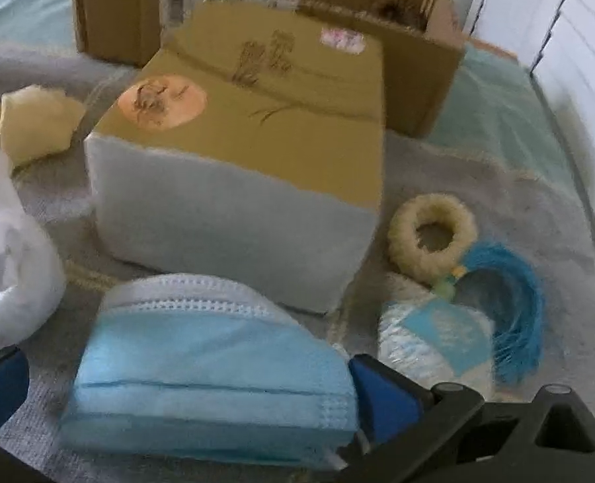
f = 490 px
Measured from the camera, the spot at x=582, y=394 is 18.9 cm away.
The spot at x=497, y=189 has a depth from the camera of 26.1 cm.
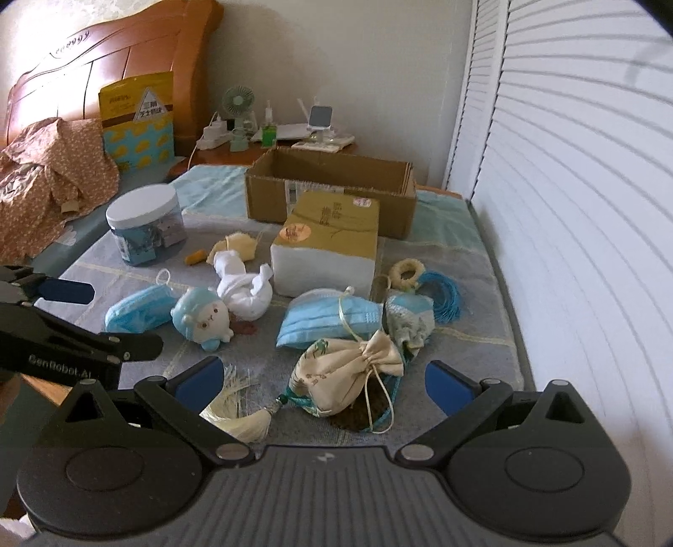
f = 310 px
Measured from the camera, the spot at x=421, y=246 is 39.1 cm away.
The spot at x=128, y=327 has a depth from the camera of 24.5 cm.
